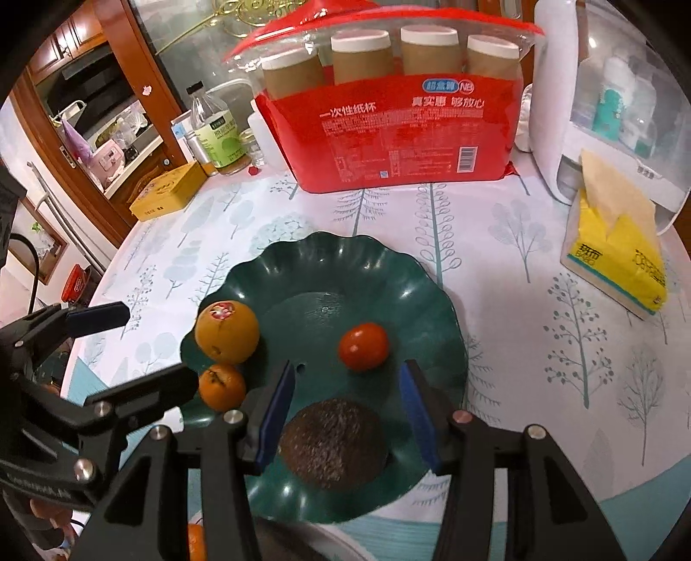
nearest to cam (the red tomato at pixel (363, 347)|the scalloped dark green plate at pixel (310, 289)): red tomato
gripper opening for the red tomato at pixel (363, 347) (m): 0.036
